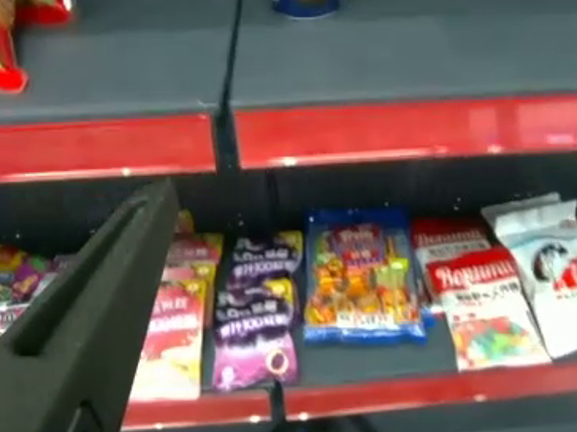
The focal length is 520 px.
Input: How far is the snack packets at (360,279) from me, looking through this camera (inches)?
Output: I'd say 27.9 inches.
Input: How far is the surface at (565,27) from me, looking through this camera (inches)?
Output: I'd say 16.7 inches.
Input: How far is the surface at (32,65) from me, looking through this camera (inches)?
Output: I'd say 17.5 inches.
Input: How far is the surface at (173,30) from me, looking through this camera (inches)?
Output: I'd say 18.7 inches.
